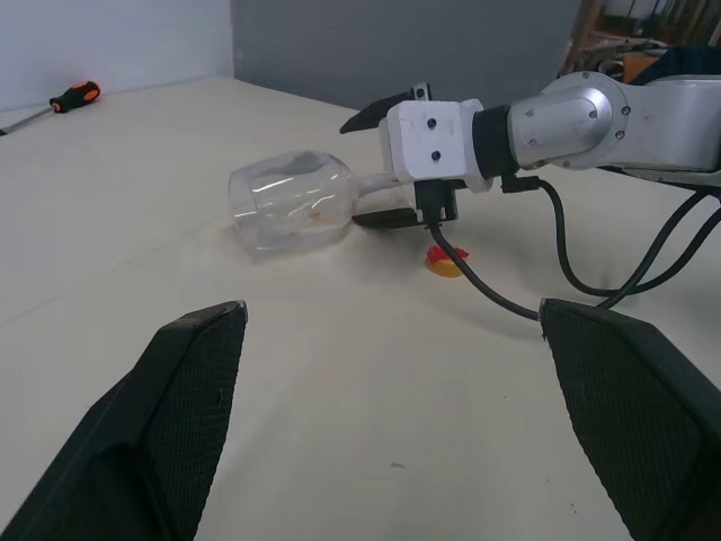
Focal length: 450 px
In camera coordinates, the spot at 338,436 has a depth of 209 mm.
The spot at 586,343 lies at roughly 84 mm from the camera.
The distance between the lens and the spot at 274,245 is 332 mm.
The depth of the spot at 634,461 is 70 mm.
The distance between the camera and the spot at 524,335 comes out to 278 mm.
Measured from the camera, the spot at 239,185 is 312 mm away.
